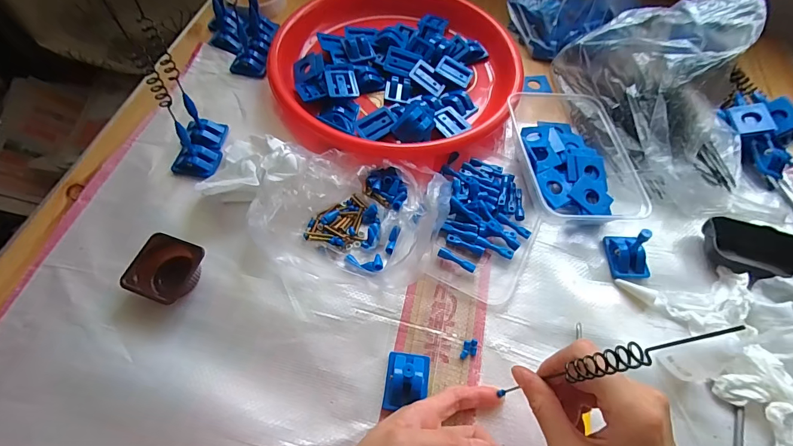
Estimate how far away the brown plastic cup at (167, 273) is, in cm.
34.2
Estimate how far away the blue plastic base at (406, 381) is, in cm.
31.2
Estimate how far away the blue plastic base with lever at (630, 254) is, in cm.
36.0
